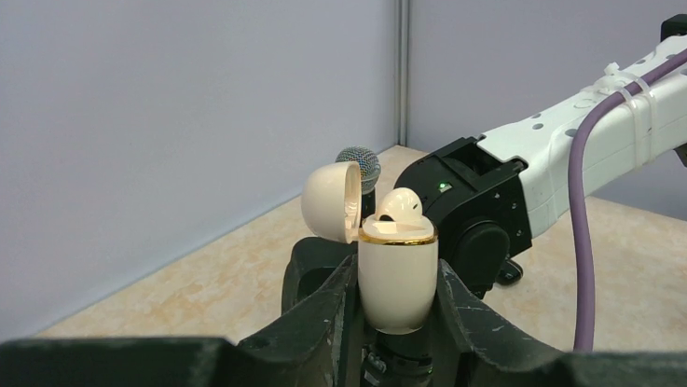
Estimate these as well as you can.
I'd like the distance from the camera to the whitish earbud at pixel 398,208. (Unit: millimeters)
110 millimeters.
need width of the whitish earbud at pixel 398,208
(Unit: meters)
0.012 meters.
